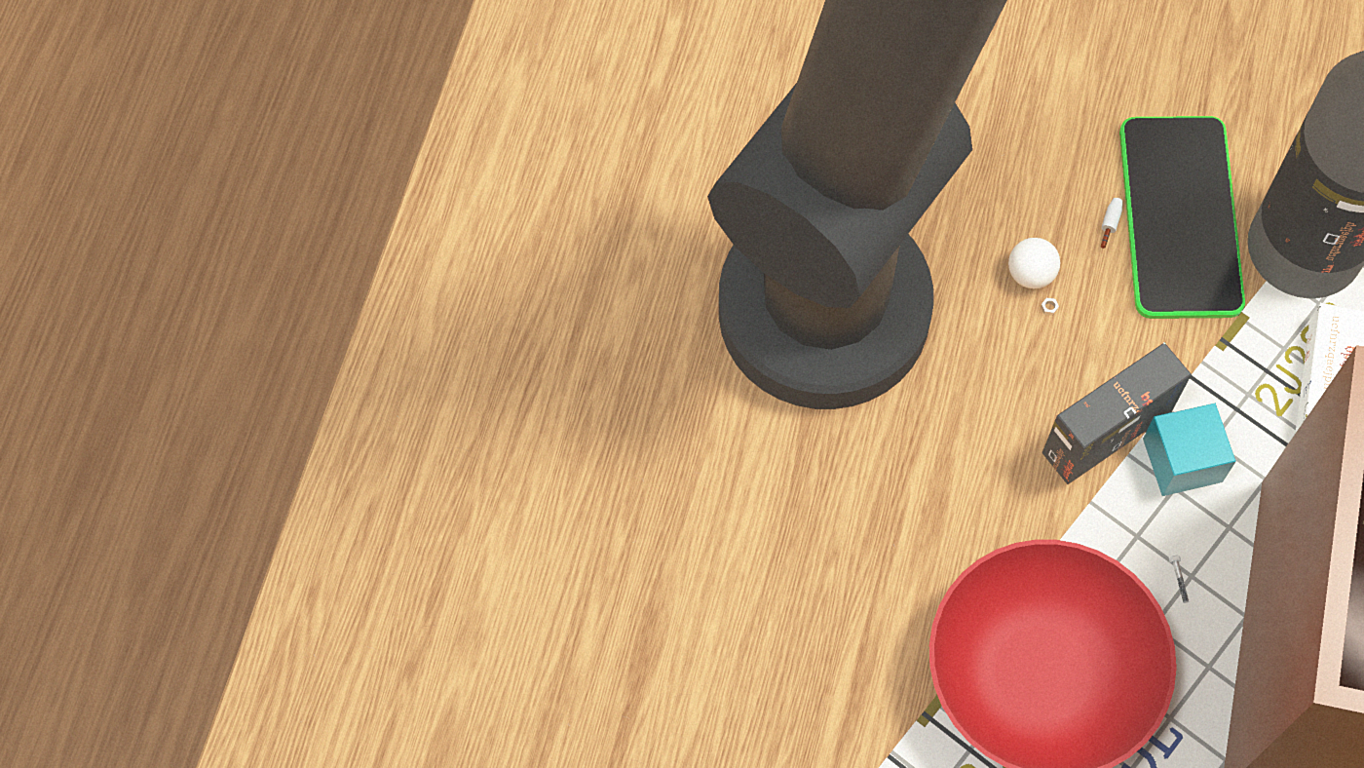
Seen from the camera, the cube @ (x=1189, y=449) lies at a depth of 1.37 metres.
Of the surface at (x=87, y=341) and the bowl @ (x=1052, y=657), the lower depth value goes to the bowl @ (x=1052, y=657).
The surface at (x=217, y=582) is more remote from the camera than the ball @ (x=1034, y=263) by 0.93 metres.
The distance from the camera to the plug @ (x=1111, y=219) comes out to 1.46 metres.
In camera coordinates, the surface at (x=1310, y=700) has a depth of 1.13 metres.
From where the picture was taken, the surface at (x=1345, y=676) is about 1.35 metres away.
